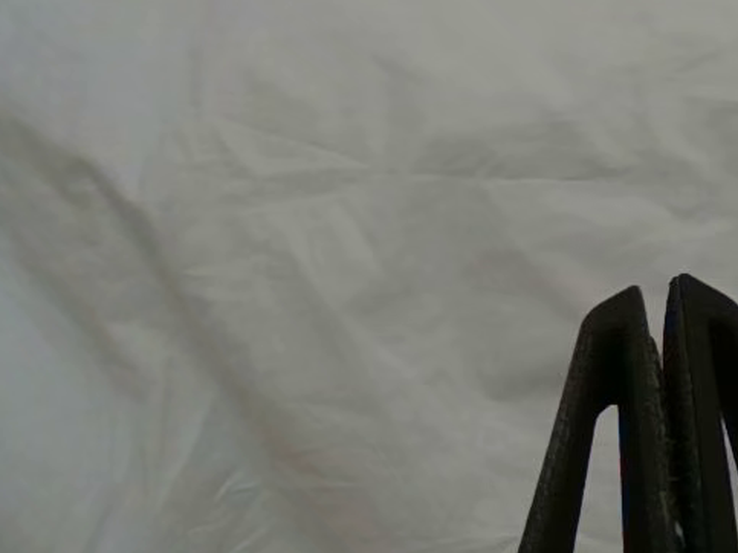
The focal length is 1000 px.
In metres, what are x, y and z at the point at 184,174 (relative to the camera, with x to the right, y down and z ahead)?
(-0.077, -0.044, 0.469)

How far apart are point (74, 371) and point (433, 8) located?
24.0 centimetres

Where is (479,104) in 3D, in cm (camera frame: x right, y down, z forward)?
(4.8, -7.3, 43.3)

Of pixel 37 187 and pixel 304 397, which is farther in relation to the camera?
pixel 37 187

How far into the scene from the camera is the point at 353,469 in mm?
447

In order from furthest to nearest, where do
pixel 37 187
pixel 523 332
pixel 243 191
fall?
pixel 37 187 > pixel 243 191 > pixel 523 332

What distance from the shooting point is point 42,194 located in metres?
0.505

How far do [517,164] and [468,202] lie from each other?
1.04 inches

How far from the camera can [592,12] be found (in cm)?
43.5

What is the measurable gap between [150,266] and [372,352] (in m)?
0.112

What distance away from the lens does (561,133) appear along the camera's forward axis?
422 mm

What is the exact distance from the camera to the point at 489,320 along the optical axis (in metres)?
0.431

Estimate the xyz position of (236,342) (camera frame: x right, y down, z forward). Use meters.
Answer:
(-0.056, 0.030, 0.463)

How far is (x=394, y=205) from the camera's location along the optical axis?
1.445 feet

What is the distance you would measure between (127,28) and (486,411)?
24.1cm

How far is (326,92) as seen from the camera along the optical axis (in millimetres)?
456

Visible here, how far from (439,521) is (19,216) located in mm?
246

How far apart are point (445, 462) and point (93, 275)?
0.188m

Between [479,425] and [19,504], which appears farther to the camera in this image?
[19,504]

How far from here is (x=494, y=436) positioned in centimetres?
43.3

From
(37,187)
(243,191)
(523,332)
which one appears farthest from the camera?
(37,187)

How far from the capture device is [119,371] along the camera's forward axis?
0.504 metres
